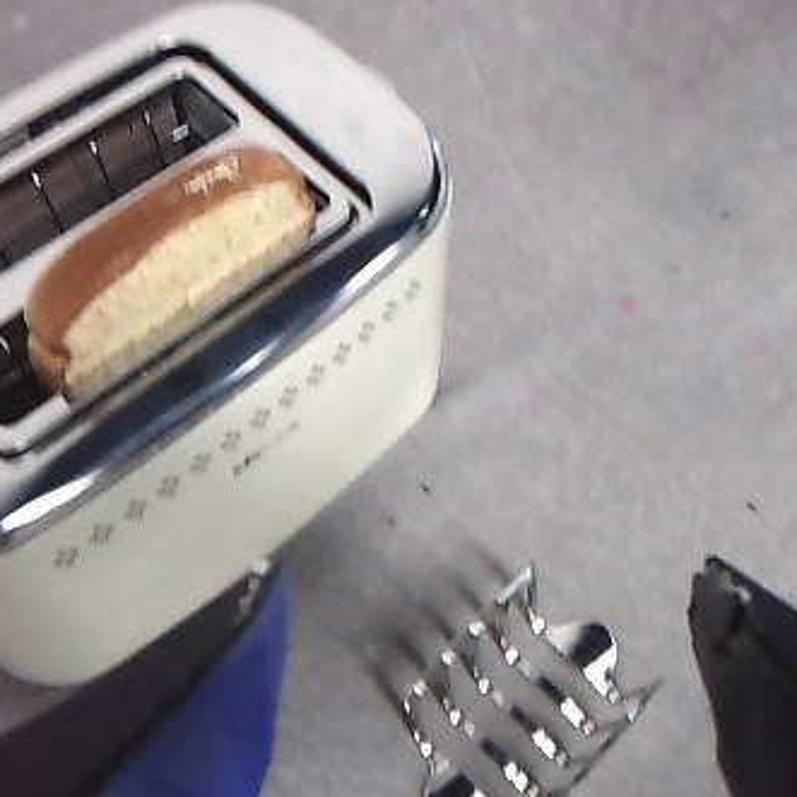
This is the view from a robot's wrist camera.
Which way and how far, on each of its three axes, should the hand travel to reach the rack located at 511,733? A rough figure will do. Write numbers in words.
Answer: Right: zero inches, down: ten inches, forward: twelve inches
